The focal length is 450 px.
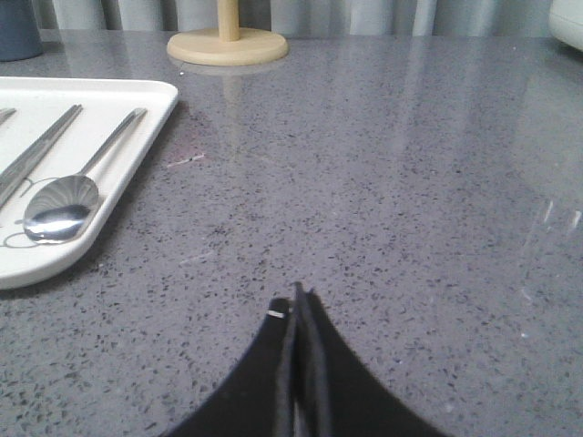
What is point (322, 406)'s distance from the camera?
0.07 m

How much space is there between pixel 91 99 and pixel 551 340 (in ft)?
1.27

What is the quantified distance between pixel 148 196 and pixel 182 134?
0.09 meters

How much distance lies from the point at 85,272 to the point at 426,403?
160 millimetres

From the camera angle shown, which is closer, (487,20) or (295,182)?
(295,182)

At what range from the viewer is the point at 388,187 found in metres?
0.29

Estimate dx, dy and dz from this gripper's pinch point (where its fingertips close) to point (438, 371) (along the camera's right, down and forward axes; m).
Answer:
(0.054, 0.030, 0.054)

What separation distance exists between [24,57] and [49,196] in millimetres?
355

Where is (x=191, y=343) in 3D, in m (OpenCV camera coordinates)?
(-0.039, 0.054, 0.180)

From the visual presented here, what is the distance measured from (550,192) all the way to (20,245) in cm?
30.6

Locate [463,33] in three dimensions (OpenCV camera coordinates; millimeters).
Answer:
(262, -262, 679)

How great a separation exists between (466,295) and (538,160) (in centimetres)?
16.7

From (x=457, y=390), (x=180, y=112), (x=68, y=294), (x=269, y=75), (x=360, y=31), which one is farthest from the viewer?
(x=360, y=31)

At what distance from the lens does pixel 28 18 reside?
20.00 inches

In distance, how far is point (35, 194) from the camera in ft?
0.82

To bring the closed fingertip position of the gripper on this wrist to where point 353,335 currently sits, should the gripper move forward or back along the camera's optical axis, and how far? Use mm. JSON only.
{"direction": "forward", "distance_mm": 68}

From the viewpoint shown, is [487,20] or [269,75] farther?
[487,20]

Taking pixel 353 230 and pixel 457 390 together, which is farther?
pixel 353 230

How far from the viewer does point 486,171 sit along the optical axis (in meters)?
0.30

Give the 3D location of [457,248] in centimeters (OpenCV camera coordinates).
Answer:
(8.8, 2.1, 23.5)

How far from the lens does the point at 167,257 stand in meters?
0.22

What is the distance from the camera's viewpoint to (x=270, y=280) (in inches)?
8.31

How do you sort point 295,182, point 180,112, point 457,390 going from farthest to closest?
point 180,112, point 295,182, point 457,390

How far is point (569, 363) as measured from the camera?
17.5 cm

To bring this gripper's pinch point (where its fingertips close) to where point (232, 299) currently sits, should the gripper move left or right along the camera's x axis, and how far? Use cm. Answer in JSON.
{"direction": "left", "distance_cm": 2.8}

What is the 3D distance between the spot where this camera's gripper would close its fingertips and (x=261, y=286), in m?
0.09

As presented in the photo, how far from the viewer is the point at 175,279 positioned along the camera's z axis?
0.21 meters
